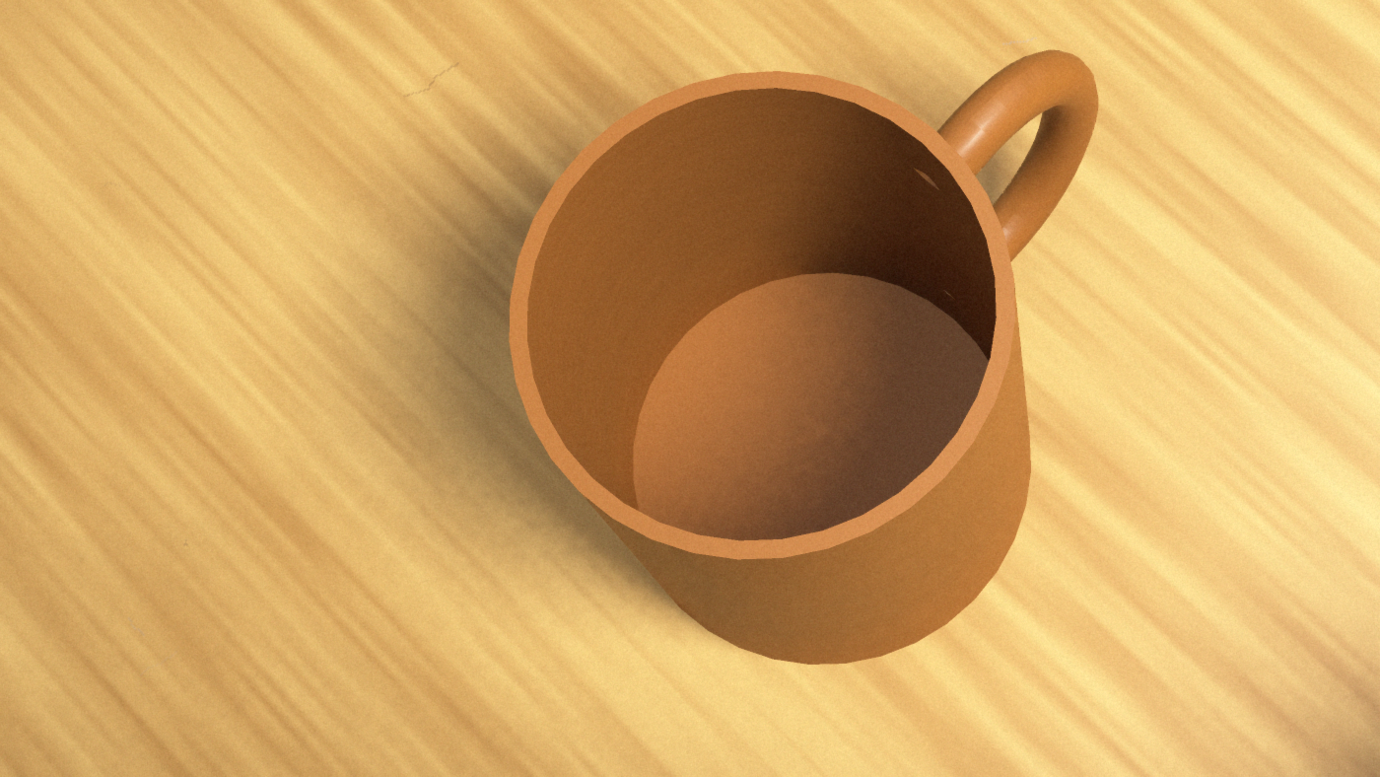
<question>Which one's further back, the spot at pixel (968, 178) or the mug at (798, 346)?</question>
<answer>the mug at (798, 346)</answer>
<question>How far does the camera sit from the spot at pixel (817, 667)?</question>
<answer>~494 mm</answer>
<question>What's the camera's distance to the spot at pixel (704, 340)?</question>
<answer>~511 mm</answer>
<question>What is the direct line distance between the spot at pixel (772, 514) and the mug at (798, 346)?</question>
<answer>~35 mm</answer>
